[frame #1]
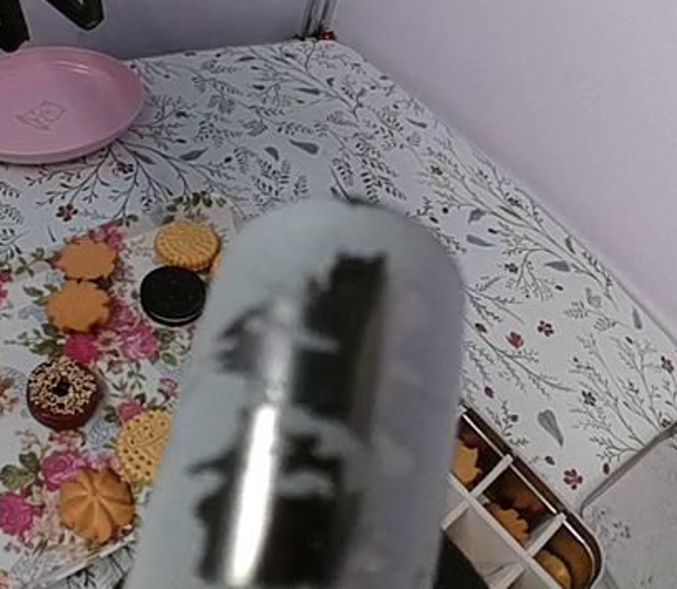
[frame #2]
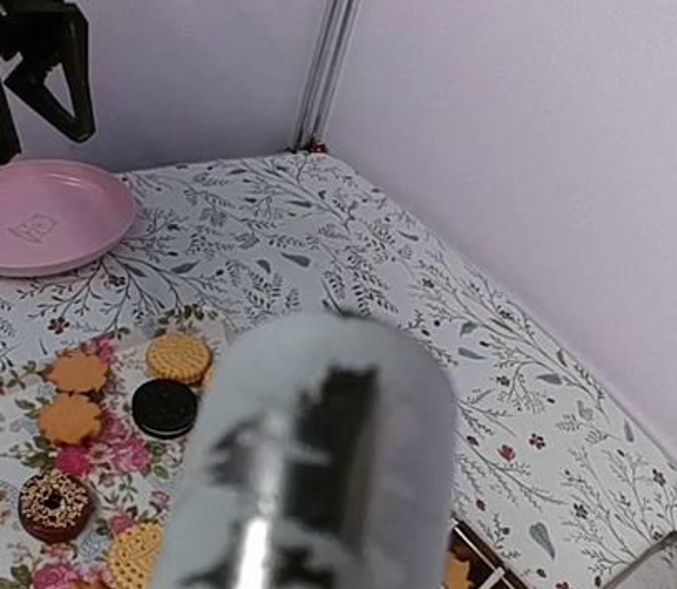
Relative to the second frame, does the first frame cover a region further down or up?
Down.
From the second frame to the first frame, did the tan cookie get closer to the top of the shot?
Yes.
